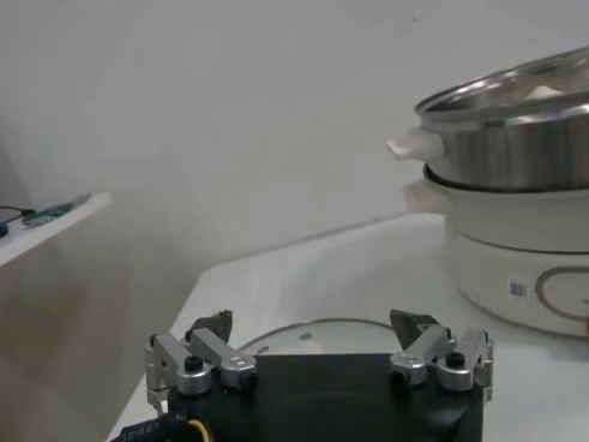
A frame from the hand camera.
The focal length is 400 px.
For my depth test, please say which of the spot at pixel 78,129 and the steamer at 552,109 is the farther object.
the spot at pixel 78,129
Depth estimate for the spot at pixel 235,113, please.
0.709m
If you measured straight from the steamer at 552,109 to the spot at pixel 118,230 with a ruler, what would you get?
0.755m
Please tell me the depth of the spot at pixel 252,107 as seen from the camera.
0.705m
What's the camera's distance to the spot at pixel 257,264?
0.724m
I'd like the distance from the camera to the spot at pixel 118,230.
0.796m
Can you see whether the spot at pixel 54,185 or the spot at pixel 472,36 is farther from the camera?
the spot at pixel 54,185
